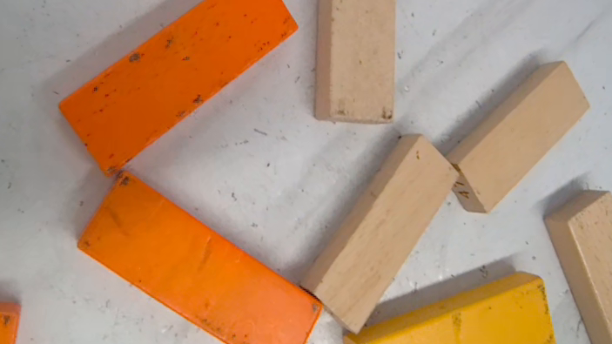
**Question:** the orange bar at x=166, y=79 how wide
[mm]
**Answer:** 28 millimeters.

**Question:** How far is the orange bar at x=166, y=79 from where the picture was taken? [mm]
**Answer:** 208 millimeters.

